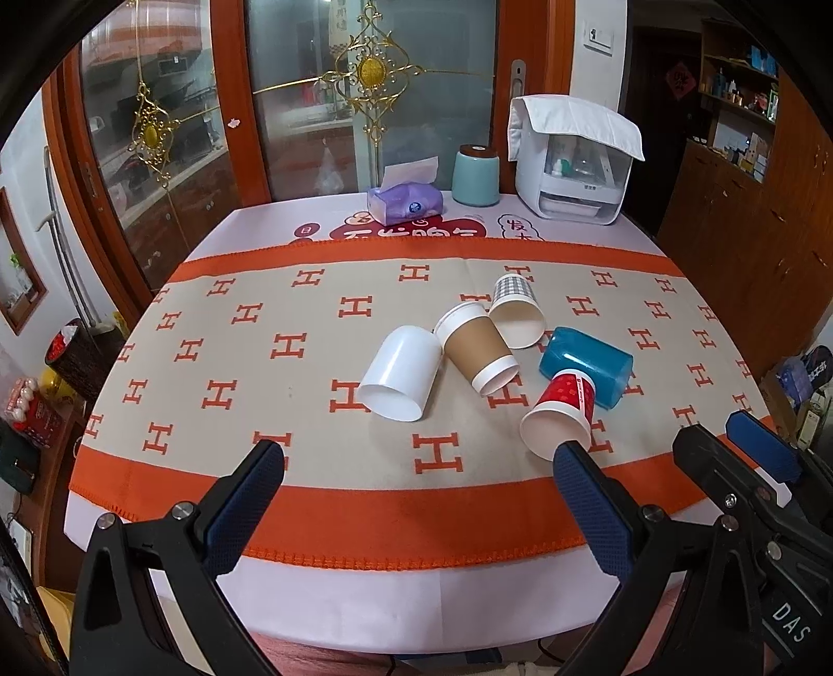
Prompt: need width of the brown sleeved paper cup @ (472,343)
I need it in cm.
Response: around 5.8 cm

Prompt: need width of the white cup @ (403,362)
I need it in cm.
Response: around 6.4 cm

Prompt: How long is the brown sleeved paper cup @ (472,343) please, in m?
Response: around 0.100 m

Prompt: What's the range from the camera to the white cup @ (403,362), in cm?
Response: around 31.3 cm

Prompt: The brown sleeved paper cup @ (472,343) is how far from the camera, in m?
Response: around 0.324 m

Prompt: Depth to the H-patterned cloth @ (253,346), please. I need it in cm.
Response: around 39.8 cm

